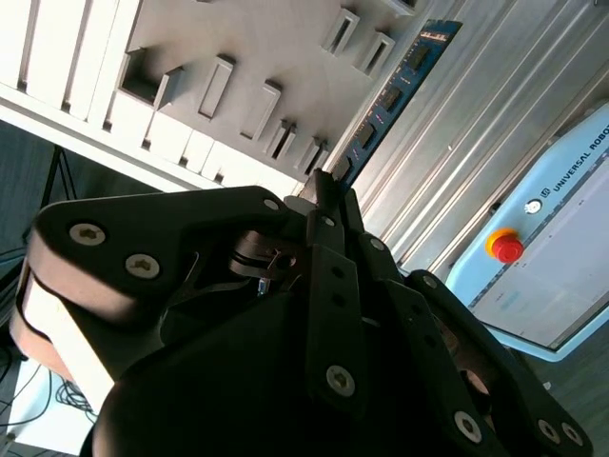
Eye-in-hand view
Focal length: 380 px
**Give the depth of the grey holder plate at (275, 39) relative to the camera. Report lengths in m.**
0.328 m

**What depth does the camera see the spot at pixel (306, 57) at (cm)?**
33.7 cm

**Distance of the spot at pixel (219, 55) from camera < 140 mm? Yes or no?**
no

